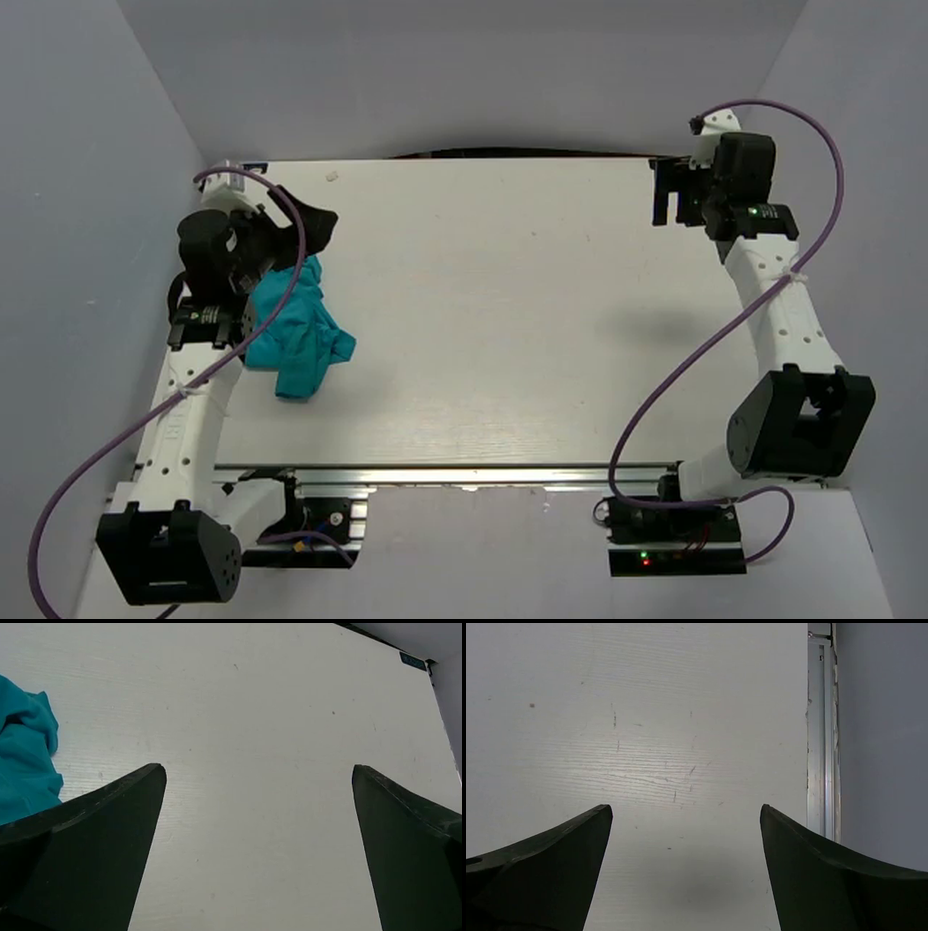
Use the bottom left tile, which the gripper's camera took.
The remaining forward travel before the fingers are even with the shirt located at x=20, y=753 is 10.3 centimeters.
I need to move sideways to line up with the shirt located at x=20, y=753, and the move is 22.5 centimeters left.
